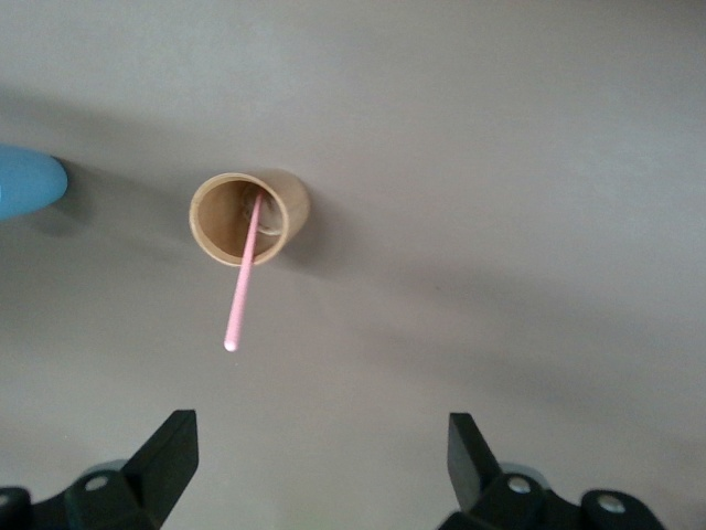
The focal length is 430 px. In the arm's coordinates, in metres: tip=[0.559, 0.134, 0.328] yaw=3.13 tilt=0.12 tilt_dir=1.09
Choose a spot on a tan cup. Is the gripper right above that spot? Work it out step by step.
Tan cup: pixel (222, 204)
Spot straight below the gripper: (359, 254)
Offset right in the image ≈ -0.130 m
Offset up in the image ≈ 0.063 m
Image right, in the arm's axes = (cos(yaw), sin(yaw)) = (cos(3.13), sin(3.13)) = (-1.000, 0.012)
Image up, in the arm's axes = (-sin(yaw), cos(yaw)) = (-0.012, -1.000)
Move = offset right × image right + offset up × image up = -0.130 × (-1.000, 0.012) + 0.063 × (-0.012, -1.000) = (0.129, -0.065) m
New position = tip + move = (0.559, 0.134) + (0.129, -0.065) = (0.688, 0.069) m
Distance to move = √(0.129² + (-0.065)²) = 0.144 m
Lined up (within 0.02 m)? 0.144 ≥ 0.02, so no
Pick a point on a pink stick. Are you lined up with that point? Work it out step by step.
Pink stick: pixel (232, 341)
Spot straight below the gripper: (359, 254)
Offset right in the image ≈ -0.080 m
Offset up in the image ≈ -0.021 m
Image right, in the arm's axes = (cos(yaw), sin(yaw)) = (cos(3.13), sin(3.13)) = (-1.000, 0.012)
Image up, in the arm's axes = (-sin(yaw), cos(yaw)) = (-0.012, -1.000)
Move = offset right × image right + offset up × image up = -0.080 × (-1.000, 0.012) + (-0.021) × (-0.012, -1.000) = (0.080, 0.020) m
New position = tip + move = (0.559, 0.134) + (0.080, 0.020) = (0.639, 0.154) m
Distance to move = √(0.080² + 0.020²) = 0.082 m
Lined up (within 0.02 m)? 0.082 ≥ 0.02, so no
